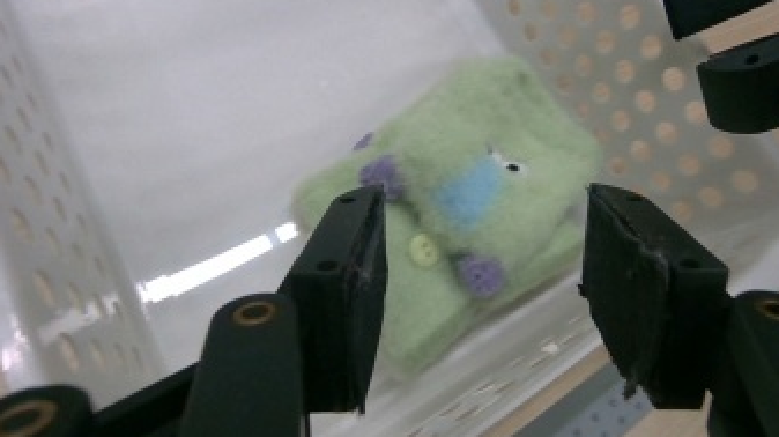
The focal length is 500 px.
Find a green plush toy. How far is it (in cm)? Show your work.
Position in the image: (479, 160)
Opposite edges: (399, 116), (520, 294)
Size in pixels = √((520 − 399)² + (294 − 116)²) = 215 px
Actual size ≈ 7.7 cm
Distance from the camera = focal length × actual size ÷ size in pixels = 500 × 7.7 ÷ 215 = 17.9 cm
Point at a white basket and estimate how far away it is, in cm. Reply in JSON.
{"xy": [195, 45], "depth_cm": 20.8}
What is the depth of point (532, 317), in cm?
20.7
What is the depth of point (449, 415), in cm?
16.9
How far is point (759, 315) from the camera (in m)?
0.06
